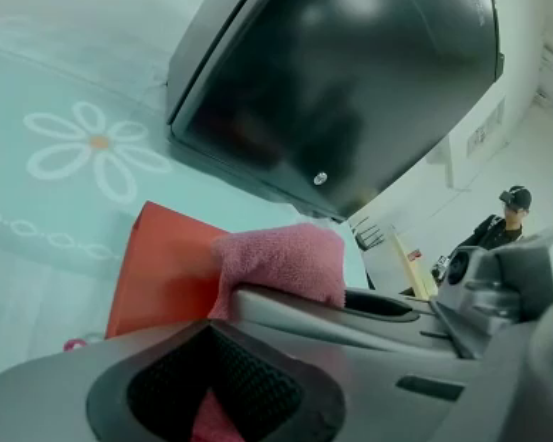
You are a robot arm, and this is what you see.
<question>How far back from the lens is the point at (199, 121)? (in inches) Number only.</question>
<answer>7.5</answer>
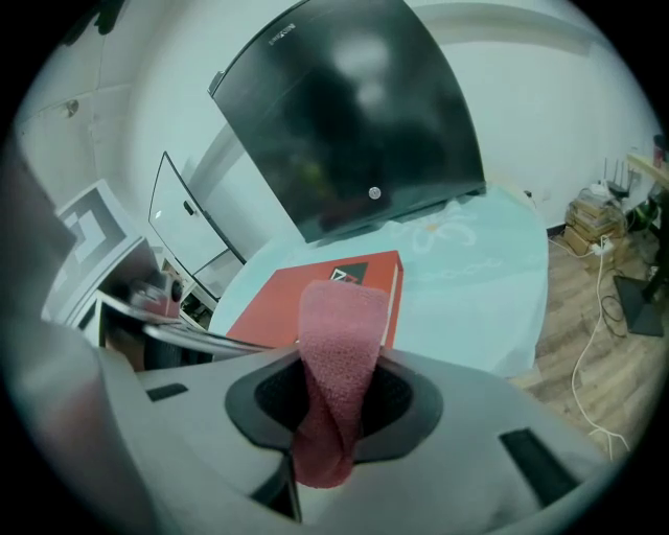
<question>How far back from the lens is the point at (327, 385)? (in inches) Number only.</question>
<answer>2.6</answer>
